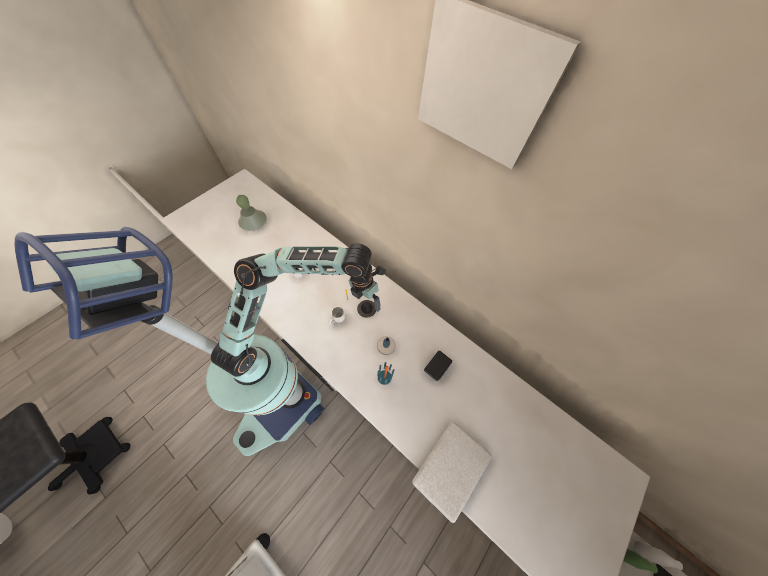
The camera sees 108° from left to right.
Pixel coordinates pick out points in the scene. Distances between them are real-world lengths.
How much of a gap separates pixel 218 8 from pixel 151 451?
268.2 cm

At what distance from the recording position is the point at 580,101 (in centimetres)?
64.6

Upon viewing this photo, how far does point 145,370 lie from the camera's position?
2.240 m

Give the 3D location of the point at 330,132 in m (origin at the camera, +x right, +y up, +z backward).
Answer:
(-0.254, 0.737, -1.330)

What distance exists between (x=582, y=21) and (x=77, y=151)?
2.953 metres

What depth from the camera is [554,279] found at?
3.415 ft

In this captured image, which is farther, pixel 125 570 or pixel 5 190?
pixel 5 190

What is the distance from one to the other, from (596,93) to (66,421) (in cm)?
344.4

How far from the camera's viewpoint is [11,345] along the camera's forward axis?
2290 millimetres

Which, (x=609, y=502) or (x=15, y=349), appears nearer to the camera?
(x=609, y=502)

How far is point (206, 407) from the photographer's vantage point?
213.4cm

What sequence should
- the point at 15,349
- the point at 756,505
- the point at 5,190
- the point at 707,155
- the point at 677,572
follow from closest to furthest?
1. the point at 707,155
2. the point at 756,505
3. the point at 677,572
4. the point at 5,190
5. the point at 15,349

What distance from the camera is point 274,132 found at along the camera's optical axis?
5.531 ft

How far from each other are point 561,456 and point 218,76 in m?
2.748

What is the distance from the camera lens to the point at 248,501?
1882mm

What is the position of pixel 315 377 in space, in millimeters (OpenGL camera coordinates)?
(-553, -722, -2264)

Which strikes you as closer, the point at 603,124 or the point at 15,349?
the point at 603,124

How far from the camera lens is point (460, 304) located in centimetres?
160.6

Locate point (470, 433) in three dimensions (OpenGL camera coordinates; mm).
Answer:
(406, -683, -1317)

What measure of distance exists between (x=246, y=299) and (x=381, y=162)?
79.9 cm

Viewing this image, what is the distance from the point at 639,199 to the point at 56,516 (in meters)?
3.413

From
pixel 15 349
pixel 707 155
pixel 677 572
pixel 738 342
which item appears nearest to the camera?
pixel 707 155

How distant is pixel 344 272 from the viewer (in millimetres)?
815
